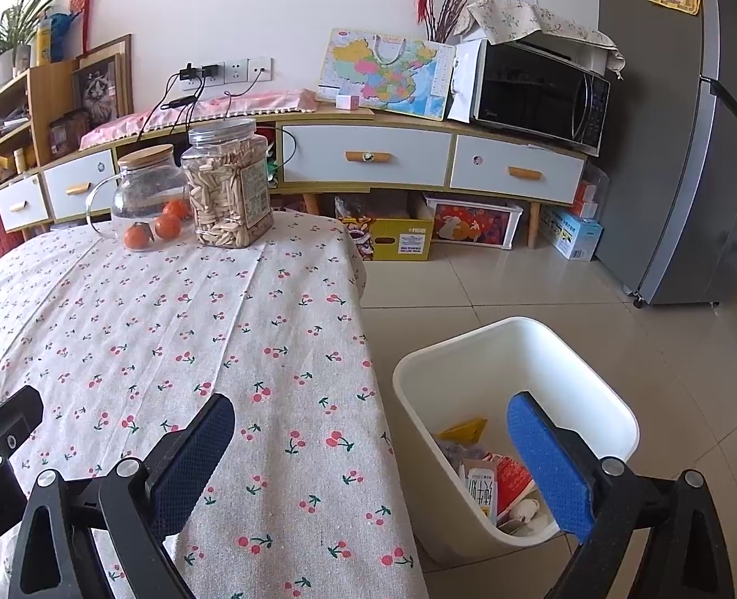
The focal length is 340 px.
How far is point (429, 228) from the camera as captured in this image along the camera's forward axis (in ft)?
3.136

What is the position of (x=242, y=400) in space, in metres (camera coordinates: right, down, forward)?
(-0.091, 0.072, 0.224)

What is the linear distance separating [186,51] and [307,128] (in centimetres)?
64.4

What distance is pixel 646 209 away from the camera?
808 millimetres

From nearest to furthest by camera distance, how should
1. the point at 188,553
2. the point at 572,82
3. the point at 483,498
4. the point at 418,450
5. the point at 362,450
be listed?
the point at 188,553 → the point at 362,450 → the point at 418,450 → the point at 483,498 → the point at 572,82

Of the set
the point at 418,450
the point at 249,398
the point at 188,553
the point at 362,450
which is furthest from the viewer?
the point at 418,450

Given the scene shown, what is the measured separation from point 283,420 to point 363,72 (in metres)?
1.079

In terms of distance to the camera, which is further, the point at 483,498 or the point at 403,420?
the point at 483,498

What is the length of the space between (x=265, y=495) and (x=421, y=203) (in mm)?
1027

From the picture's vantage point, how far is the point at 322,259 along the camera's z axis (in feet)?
1.286

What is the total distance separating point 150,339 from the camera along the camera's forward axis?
26.5 cm

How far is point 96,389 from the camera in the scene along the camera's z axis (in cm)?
20.9

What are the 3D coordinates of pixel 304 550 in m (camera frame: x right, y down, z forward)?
(-0.036, 0.139, 0.147)

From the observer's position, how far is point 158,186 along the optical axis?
0.367m

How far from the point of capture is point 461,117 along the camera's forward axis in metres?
0.854

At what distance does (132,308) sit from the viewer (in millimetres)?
296

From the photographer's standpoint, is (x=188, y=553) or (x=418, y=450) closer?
(x=188, y=553)

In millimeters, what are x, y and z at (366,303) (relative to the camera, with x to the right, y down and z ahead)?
(-4, 10, 839)

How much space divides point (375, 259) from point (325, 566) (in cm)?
89.8

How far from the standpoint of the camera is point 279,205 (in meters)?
1.063

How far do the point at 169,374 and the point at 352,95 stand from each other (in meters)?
0.921

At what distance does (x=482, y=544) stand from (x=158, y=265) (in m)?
0.458
